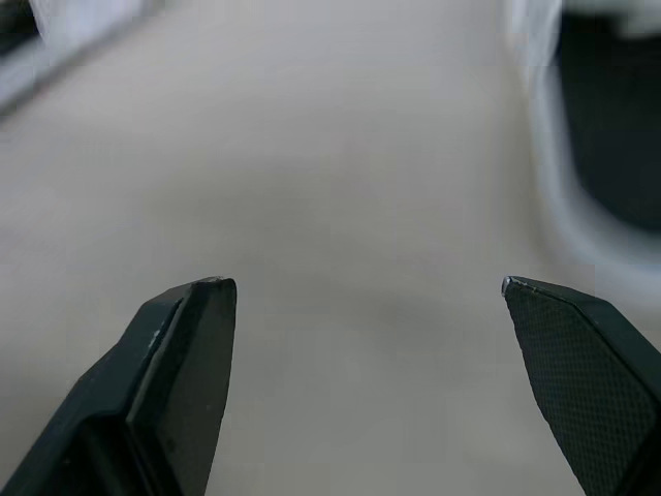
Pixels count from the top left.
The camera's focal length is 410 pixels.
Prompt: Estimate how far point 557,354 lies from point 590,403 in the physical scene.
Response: Between point 590,403 and point 557,354, the distance is 1.1cm.

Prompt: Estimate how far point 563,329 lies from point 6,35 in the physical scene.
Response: Between point 6,35 and point 563,329, the distance is 41.5cm.

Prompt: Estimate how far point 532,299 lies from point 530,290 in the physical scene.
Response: Between point 530,290 and point 532,299, the distance is 0.2cm.

